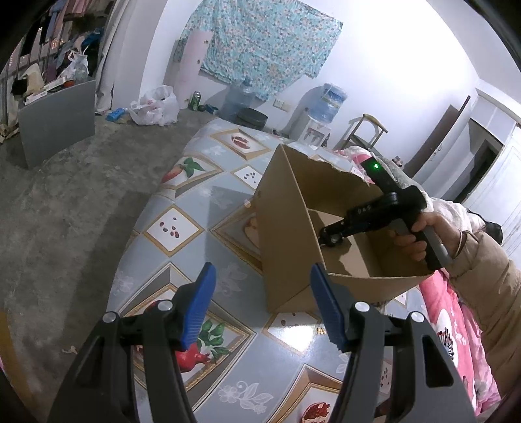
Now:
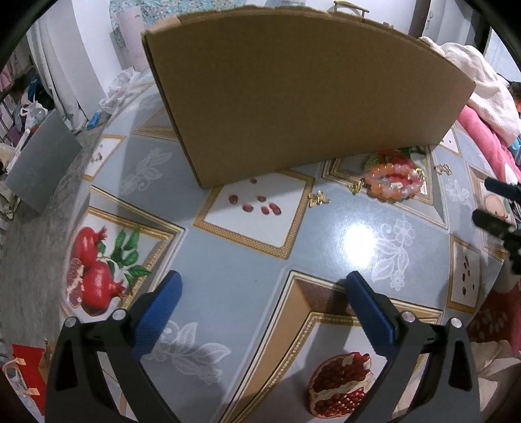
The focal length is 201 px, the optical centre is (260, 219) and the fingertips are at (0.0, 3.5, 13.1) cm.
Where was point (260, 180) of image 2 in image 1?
[297, 314]
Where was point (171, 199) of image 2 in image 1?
[247, 311]
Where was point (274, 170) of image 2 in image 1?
[305, 311]
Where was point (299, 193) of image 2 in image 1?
[313, 326]
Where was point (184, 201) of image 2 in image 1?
[255, 315]
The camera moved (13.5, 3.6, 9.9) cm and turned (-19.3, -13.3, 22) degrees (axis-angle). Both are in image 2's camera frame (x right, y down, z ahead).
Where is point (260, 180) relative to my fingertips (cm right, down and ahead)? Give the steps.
Same point in image 1: (297, 314)
Lens distortion: too large to triangulate
Depth ≈ 14.7 cm
Right of the camera = (x - centre x) × depth / focal length = (260 - 260) × 14.7 / 201 = 0.0 cm
Down from the camera = (y - centre y) × depth / focal length = (180 - 219) × 14.7 / 201 = -2.9 cm
From the fingertips = (right, down, depth) - fingertips = (0.0, -2.9, 14.7) - (0.0, 3.5, 13.1) = (0.0, -6.4, 1.6) cm
Between the fingers? no
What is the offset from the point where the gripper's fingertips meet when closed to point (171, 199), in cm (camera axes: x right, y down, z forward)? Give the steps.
Same point in image 1: (247, 311)
Lens distortion: too large to triangulate
Depth ≈ 14.3 cm
Right of the camera ≈ -6.9 cm
Down from the camera ≈ -1.5 cm
From the fingertips = (right, down, depth) - fingertips = (-6.9, -1.5, 14.3) - (0.0, 3.5, 13.1) = (-6.9, -5.0, 1.2) cm
Between the fingers? no
